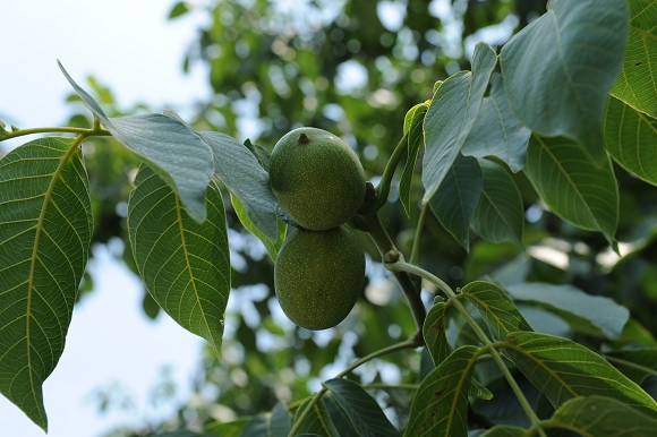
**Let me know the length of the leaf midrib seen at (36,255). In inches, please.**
Around 5.1in

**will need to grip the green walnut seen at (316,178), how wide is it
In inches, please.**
Around 1.6in

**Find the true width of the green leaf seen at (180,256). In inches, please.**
Around 1.7in

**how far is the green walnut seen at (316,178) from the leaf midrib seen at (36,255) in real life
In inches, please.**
Around 5.0in

